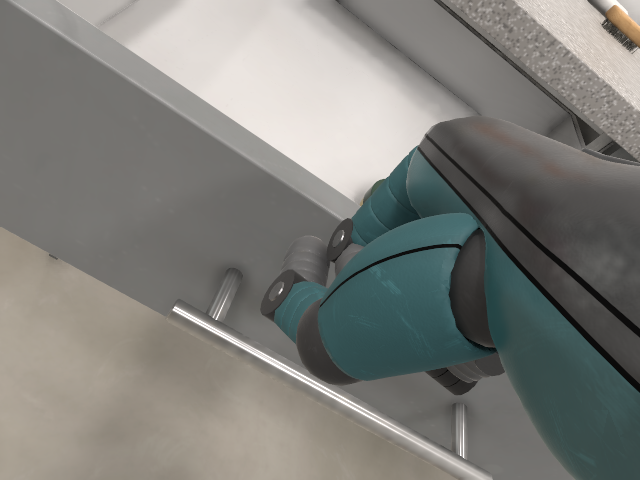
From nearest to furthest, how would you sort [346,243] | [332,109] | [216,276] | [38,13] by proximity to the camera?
[346,243] < [38,13] < [216,276] < [332,109]

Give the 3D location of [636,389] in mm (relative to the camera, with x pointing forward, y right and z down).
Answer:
(54, 34, 16)

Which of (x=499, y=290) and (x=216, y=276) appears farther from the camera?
(x=216, y=276)

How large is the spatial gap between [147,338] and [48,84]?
0.937 metres

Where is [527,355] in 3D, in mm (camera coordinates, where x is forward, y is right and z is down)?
(70, 29, 16)

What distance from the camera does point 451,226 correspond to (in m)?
0.092

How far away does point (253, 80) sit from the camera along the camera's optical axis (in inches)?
17.58

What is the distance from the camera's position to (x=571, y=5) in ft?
2.503

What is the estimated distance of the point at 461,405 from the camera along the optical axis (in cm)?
30.2

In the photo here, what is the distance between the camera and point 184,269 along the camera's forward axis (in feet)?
0.899

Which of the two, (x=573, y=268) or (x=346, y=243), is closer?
(x=573, y=268)

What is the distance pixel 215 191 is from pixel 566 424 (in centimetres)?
19.1

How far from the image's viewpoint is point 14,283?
0.983 metres

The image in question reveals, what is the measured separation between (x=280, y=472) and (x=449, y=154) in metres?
1.091

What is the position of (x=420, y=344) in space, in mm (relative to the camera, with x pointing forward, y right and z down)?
(94, 19, 20)

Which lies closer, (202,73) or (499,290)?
(499,290)

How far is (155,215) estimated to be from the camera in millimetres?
251

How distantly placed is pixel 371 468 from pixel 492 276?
49.13 inches

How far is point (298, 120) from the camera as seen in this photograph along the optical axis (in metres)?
0.451

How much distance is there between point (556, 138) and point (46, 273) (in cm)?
97.1

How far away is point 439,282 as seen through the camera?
0.088 metres

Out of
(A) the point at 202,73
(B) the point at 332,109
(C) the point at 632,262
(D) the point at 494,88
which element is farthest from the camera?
(D) the point at 494,88

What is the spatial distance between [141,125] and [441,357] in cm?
17.2
